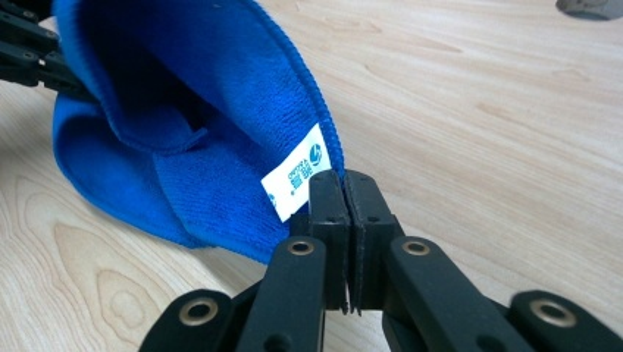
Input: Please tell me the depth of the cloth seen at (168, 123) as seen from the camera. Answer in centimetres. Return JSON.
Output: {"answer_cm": 20.1}
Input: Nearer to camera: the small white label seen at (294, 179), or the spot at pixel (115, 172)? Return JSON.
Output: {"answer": "small white label seen at (294, 179)"}
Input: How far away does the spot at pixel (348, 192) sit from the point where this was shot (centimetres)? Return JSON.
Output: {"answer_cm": 9.4}
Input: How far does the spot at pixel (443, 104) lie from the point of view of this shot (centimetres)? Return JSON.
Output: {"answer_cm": 21.7}
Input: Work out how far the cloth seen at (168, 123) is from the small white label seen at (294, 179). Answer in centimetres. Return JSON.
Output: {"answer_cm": 10.3}
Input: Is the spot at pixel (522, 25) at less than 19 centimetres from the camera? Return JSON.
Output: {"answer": false}
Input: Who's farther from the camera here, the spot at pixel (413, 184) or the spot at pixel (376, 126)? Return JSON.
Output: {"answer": "spot at pixel (376, 126)"}
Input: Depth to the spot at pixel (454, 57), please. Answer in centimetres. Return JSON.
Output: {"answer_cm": 24.7}
